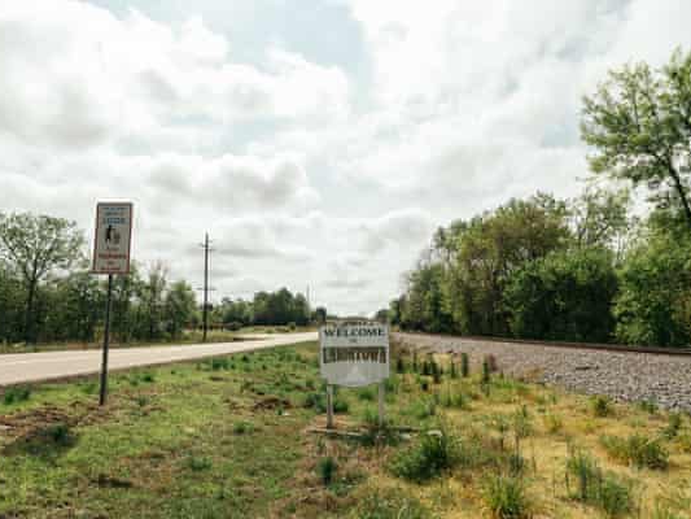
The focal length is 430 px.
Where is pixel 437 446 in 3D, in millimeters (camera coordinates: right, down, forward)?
(1151, 2339, 5284)

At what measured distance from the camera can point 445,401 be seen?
31.1ft

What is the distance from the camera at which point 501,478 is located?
4.58 m

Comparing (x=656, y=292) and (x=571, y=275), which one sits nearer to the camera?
(x=656, y=292)

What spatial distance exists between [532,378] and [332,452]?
9.65 meters

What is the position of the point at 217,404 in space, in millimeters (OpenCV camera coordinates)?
(-2683, 3032, 8952)

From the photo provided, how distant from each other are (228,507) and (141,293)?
193ft

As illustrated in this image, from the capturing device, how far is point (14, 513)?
380cm

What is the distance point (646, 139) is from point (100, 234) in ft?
84.7

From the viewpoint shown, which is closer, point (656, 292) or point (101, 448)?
point (101, 448)

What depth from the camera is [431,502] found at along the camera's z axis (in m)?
4.27

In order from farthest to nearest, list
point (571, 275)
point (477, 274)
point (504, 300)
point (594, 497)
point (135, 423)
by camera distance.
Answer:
1. point (477, 274)
2. point (504, 300)
3. point (571, 275)
4. point (135, 423)
5. point (594, 497)

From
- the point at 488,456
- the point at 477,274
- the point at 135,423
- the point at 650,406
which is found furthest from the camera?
the point at 477,274

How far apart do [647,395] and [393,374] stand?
7.66m

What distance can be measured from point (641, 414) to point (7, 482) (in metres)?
9.89

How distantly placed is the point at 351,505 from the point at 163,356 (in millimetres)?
18063

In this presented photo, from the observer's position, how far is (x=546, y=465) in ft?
17.6

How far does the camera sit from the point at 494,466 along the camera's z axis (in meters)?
5.24

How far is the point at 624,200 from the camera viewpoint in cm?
2515

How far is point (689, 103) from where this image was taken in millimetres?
21654

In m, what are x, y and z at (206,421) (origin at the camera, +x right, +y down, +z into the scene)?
(-2.43, 2.84, 7.51)

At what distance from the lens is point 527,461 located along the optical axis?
5.34 m

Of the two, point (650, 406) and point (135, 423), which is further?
point (650, 406)
